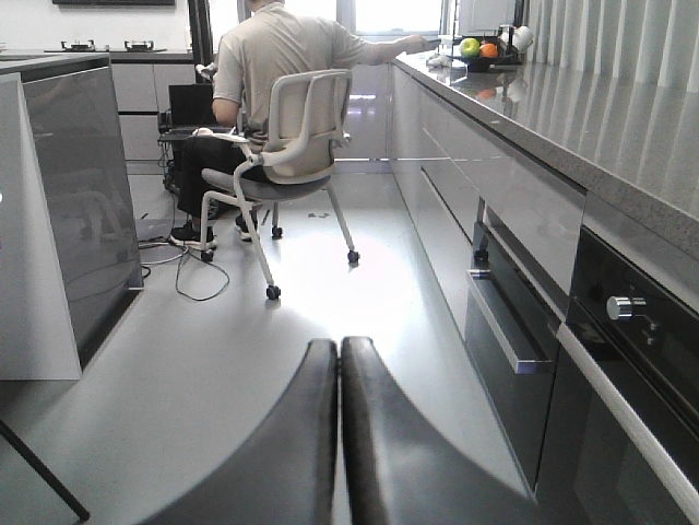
* **depth to the seated person at 277,56:** 1.9m
* **depth to the pale grey floor at 163,416:** 1.5m
* **depth to the surface at 525,486:** 1.2m
